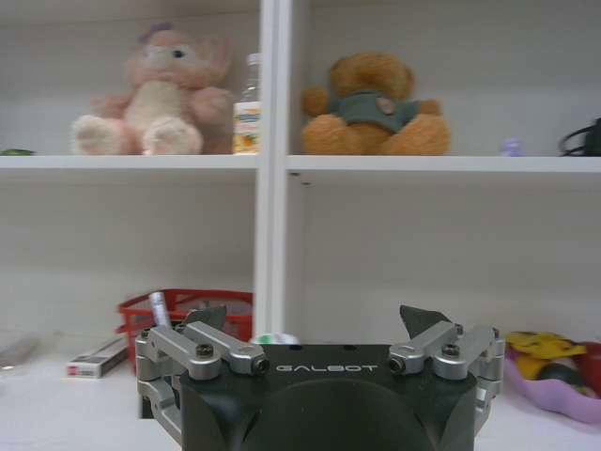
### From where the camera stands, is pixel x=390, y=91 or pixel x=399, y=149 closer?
pixel x=399, y=149

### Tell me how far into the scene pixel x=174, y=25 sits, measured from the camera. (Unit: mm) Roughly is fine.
740 millimetres

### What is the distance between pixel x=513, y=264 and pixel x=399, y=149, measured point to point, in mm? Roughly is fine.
344 millimetres

